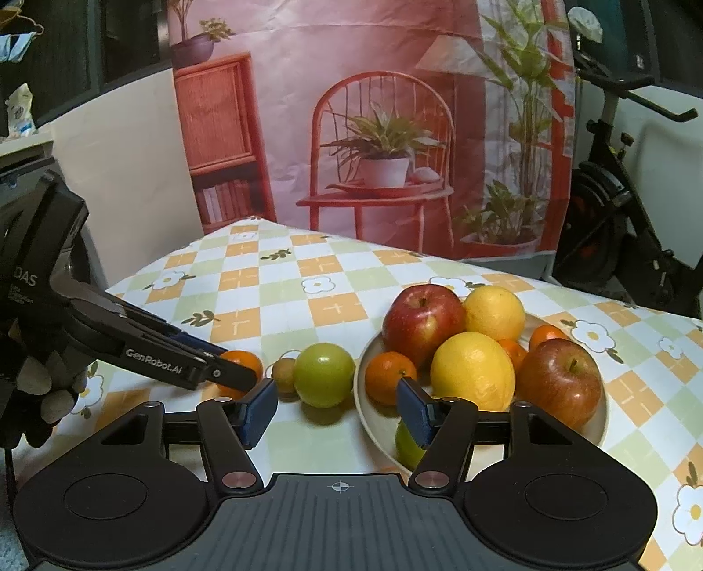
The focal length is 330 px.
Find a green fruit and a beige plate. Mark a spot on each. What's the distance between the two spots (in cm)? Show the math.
Green fruit: pixel (323, 371), depth ~ 21.8 cm
Beige plate: pixel (379, 421), depth ~ 20.9 cm
Difference in the image plane ~ 5.0 cm
Depth difference = 21.8 - 20.9 = 0.9 cm
Distance = sqrt(difference in the image plane**2 + depth difference**2) = sqrt(5.0**2 + 0.9**2) = 5.1 cm
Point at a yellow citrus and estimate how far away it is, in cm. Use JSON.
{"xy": [472, 367], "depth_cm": 18.6}
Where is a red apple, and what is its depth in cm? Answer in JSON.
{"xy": [425, 314], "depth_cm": 22.8}
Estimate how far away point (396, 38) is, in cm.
63.1
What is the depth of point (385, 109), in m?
0.74
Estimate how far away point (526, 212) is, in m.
0.95
